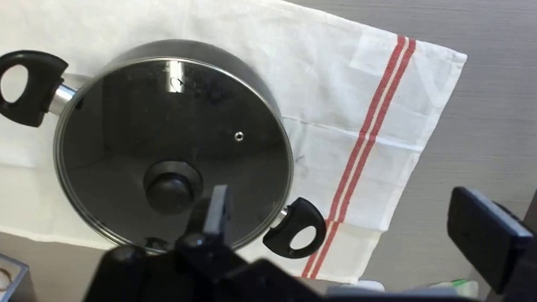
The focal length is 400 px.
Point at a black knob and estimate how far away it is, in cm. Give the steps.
Location: (169, 191)
Endpoints: (149, 204), (190, 183)
Apparent size = √((190 - 149)² + (204 - 183)²) = 46 px
Actual size ≈ 4.4 cm
Depth = focal length × actual size / apparent size = 400 × 4.4 / 46 = 38.3 cm
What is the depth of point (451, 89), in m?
0.498
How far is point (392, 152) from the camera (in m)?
0.540
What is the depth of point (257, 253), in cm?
58.8
